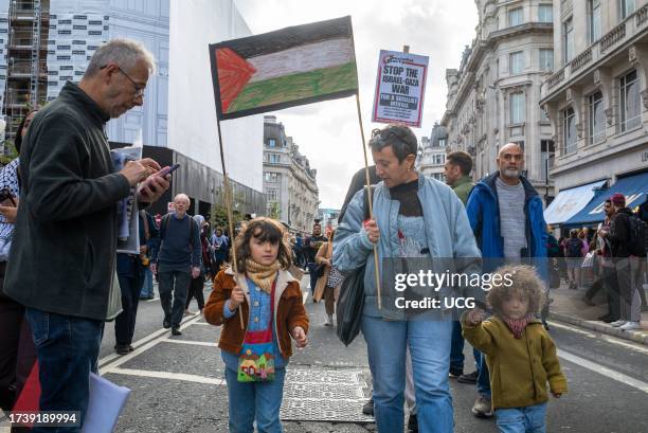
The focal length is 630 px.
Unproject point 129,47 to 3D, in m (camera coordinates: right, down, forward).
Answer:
(-0.78, -0.68, 2.54)

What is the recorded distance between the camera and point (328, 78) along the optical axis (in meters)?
3.75

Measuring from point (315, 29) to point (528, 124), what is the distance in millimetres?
45219

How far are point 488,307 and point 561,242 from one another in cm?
1878

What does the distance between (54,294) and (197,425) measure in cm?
227

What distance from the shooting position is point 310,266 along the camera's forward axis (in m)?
14.8

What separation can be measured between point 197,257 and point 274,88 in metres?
6.06

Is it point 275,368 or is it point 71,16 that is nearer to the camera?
point 275,368

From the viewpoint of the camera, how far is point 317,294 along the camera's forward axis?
991cm

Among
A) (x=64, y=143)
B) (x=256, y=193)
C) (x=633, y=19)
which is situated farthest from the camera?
(x=256, y=193)

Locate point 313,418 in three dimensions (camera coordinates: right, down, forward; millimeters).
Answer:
(-70, 1398, 4359)

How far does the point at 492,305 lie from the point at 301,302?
1081 millimetres

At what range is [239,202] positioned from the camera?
4809 cm

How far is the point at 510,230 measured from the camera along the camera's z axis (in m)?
4.73

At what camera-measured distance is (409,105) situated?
8.33m

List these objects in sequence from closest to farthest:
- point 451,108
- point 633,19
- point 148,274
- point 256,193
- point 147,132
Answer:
point 148,274 → point 633,19 → point 147,132 → point 256,193 → point 451,108

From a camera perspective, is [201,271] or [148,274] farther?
[148,274]

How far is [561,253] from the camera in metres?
17.7

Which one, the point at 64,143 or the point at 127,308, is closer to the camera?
the point at 64,143

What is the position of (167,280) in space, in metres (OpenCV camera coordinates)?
(-2.19, 0.89, 8.84)

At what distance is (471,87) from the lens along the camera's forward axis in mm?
61438

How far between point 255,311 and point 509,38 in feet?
160

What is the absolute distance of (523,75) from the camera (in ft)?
153
